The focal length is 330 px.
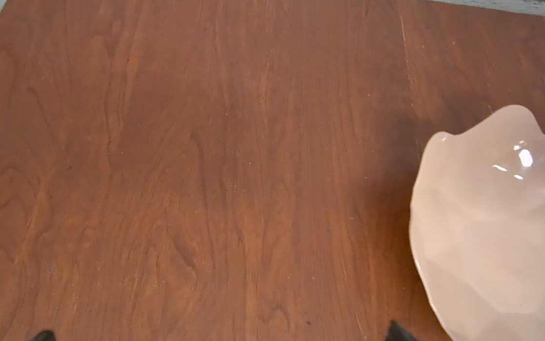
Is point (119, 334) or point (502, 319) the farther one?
point (502, 319)

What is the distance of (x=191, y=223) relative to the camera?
12.47 inches

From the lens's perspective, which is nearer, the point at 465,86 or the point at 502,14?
the point at 465,86

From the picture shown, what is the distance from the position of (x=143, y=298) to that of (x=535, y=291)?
0.362 metres

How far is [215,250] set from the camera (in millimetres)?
313

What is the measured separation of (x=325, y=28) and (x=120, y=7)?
0.271 m

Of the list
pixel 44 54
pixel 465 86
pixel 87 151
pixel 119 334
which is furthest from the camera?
pixel 465 86

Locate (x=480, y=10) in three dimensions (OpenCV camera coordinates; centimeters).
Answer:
(28.9, -21.5, 51.0)

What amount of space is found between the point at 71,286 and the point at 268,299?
177 mm

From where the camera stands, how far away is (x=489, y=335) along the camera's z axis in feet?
1.022

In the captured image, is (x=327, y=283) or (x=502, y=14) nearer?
(x=327, y=283)

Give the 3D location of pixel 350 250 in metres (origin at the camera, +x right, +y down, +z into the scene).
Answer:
(0.072, 0.072, 0.339)

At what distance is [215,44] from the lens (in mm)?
402

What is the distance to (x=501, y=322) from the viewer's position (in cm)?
32.7

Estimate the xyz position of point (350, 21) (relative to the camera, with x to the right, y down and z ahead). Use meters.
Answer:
(0.101, -0.188, 0.457)

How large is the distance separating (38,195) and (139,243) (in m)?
0.112

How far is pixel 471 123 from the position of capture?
426mm

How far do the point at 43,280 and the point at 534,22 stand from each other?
2.255 feet

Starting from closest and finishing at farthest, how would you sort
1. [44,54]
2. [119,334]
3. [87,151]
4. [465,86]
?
[119,334]
[87,151]
[44,54]
[465,86]

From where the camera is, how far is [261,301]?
30.5 cm

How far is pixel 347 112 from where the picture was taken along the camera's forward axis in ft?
1.313

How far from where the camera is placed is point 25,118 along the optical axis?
31.8 centimetres

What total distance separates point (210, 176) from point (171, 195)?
4.4 cm
